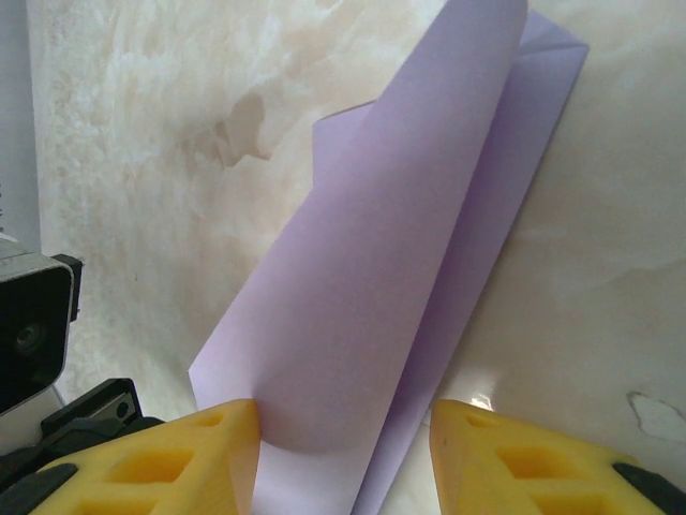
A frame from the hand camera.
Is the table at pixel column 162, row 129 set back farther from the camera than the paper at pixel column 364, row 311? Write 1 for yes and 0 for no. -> 1
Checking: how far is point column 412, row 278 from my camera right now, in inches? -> 3.2 in
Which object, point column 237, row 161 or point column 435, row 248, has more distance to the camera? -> point column 237, row 161
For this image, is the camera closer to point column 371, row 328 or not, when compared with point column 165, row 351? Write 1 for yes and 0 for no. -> 1
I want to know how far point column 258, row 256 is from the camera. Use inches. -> 6.6 in
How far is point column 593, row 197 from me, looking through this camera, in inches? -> 3.1 in
